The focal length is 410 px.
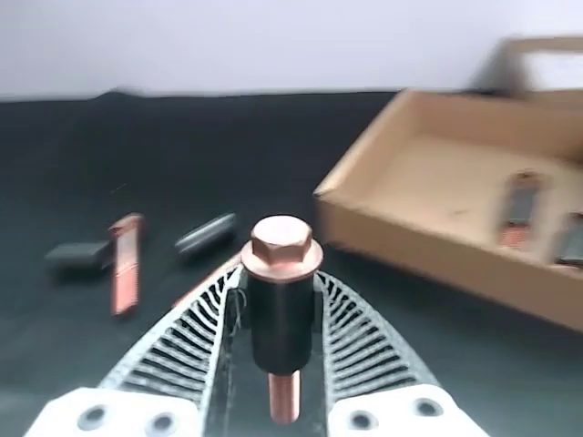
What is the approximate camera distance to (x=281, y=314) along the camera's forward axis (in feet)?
0.353

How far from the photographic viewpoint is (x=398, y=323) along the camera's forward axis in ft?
0.706

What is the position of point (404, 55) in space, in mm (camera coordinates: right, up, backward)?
(111, 149, -396)

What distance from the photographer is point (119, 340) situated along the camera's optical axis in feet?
0.744

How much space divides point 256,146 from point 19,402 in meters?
0.247

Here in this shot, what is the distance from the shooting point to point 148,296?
0.248 m

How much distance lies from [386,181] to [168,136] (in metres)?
0.220

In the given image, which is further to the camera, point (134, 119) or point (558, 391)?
point (134, 119)

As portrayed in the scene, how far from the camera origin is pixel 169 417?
0.230ft

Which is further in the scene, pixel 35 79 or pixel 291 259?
pixel 35 79

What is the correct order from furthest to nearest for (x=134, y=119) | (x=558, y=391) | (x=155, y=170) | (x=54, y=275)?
1. (x=134, y=119)
2. (x=155, y=170)
3. (x=54, y=275)
4. (x=558, y=391)

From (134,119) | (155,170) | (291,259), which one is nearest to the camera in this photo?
(291,259)

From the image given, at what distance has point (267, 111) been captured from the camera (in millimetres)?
416

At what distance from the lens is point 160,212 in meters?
0.310

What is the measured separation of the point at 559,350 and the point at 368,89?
0.301 m

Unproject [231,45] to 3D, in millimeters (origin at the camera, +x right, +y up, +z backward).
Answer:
(-57, 170, -420)

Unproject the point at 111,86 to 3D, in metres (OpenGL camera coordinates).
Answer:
(-0.202, 0.144, -0.478)

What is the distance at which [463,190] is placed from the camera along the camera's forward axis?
0.281 metres

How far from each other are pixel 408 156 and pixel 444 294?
130 millimetres

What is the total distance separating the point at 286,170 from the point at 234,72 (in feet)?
0.546

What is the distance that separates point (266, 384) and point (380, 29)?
0.328 m

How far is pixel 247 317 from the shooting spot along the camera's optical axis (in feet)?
0.376

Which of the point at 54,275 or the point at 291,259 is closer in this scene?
the point at 291,259
